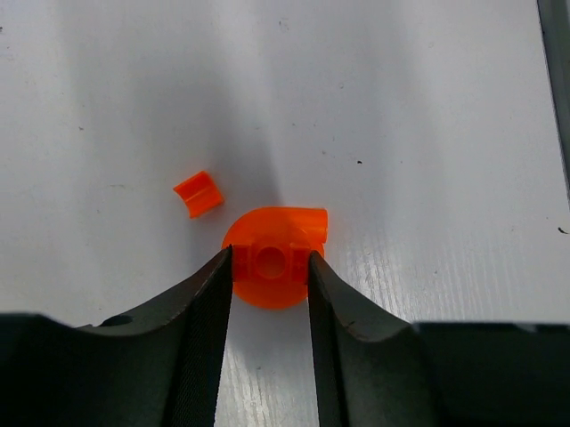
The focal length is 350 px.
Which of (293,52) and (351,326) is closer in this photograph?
(351,326)

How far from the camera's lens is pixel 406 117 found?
0.525 ft

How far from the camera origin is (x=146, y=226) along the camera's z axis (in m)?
0.160

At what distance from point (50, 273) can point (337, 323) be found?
0.148m

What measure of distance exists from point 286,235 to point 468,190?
88 mm

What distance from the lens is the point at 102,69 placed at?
15.8cm

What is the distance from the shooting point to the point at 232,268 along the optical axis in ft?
0.463

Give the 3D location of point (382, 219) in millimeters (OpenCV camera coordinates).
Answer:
(46, 2, 161)

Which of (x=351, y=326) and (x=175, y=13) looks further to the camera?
(x=175, y=13)

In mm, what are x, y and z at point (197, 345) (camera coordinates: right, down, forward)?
(-22, 32, 86)

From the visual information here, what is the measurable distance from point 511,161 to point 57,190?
0.693 ft

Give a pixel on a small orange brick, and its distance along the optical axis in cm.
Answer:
(198, 192), 15.6 cm

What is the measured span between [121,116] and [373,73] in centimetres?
11.8

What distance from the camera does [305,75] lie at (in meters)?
0.159

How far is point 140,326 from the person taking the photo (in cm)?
7.0

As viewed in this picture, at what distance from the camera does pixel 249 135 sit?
0.524 feet

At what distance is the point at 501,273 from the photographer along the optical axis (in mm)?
162
